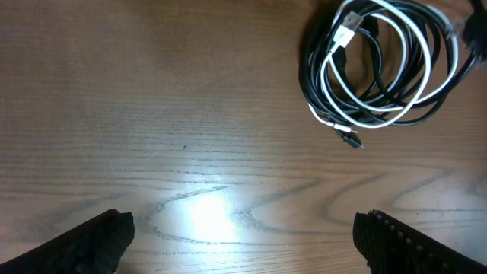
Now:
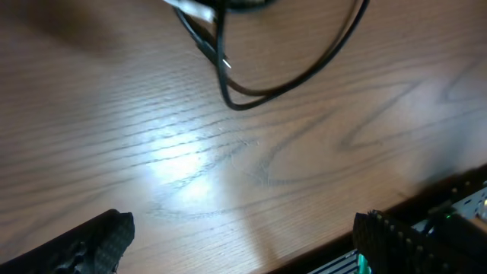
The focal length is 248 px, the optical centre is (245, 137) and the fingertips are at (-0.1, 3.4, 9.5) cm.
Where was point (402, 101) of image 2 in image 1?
[438, 182]
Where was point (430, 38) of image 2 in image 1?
[460, 140]
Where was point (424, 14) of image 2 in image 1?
[456, 123]
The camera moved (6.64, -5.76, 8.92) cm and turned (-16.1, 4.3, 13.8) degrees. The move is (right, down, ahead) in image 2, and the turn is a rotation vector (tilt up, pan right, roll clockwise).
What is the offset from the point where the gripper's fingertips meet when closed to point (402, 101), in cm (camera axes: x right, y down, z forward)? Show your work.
In image 1: (438, 182)
Lens distortion: small
Corrected for the turn = (438, 182) rotated by (16.1, -4.3, -13.8) degrees = (409, 69)
Parallax in y = 69 − 101 = -32 px
Pixels from centre = 69 − 137 = -68 px
Depth = (focal length × move down − pixels from centre × move ahead) / parallax = (248 × (-5.76) − (-68) × 8.92) / (-32) = (-1428.48 − (-606.56)) / (-32) = -821.92 / (-32) = 25.7 cm
Right of the camera ≈ 16.5 cm
Down from the camera ≈ -3.8 cm
Offset = (right, down, depth) − fingertips = (16.5, -3.8, 25.7) − (-0.1, 3.4, 9.5) = (16.6, -7.2, 16.2) cm
Would the fingertips close on that exact spot? no
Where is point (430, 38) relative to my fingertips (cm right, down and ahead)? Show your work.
In image 1: (460, 140)
Lens distortion: small
Corrected for the turn = (460, 140) rotated by (16.1, -4.3, -13.8) degrees = (428, 21)
Parallax in y = 21 − 38 = -17 px
Pixels from centre = 21 − 137 = -116 px
Depth = (focal length × move down − pixels from centre × move ahead) / parallax = (248 × (-5.76) − (-116) × 8.92) / (-17) = (-1428.48 − (-1034.72)) / (-17) = -393.76 / (-17) = 23.2 cm
Right of the camera ≈ 17.6 cm
Down from the camera ≈ -9.4 cm
Offset = (right, down, depth) − fingertips = (17.6, -9.4, 23.2) − (-0.1, 3.4, 9.5) = (17.7, -12.8, 13.7) cm
Would the fingertips close on that exact spot? no
